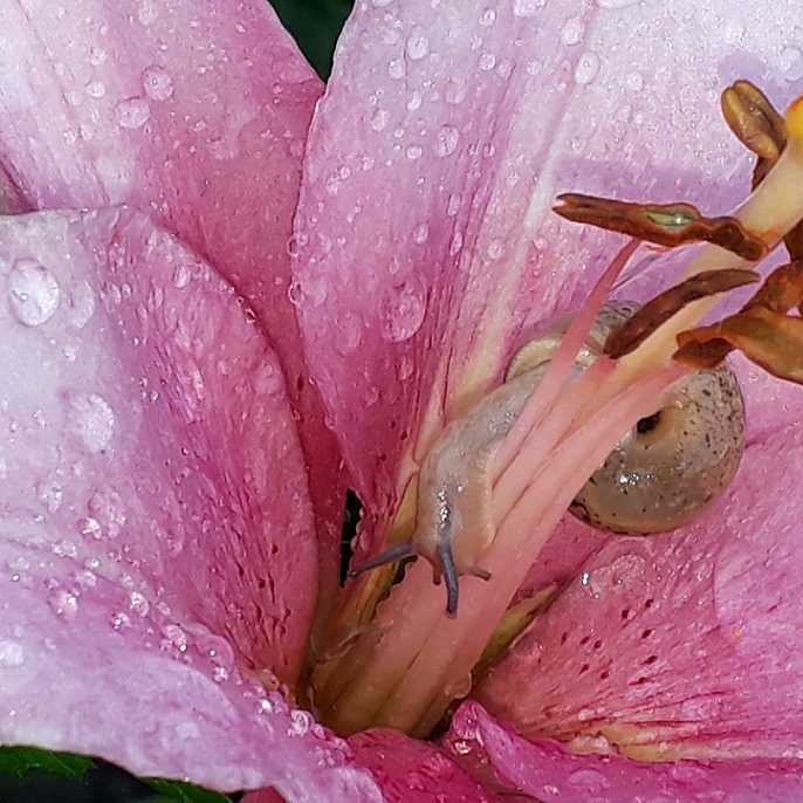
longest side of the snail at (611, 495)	0.032m.
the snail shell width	0.018m.
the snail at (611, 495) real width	0.015m.
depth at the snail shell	0.170m.
